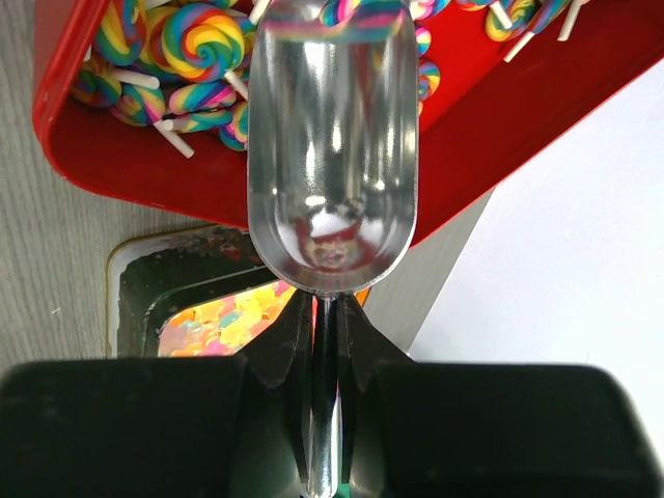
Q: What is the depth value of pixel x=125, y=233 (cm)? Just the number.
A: 20
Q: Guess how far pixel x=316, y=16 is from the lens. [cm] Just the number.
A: 11
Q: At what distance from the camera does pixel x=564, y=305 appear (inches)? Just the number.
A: 21
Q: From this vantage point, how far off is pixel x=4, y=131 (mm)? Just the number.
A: 142
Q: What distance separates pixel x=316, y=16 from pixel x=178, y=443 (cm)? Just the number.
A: 11
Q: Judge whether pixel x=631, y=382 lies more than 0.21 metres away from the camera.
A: Yes
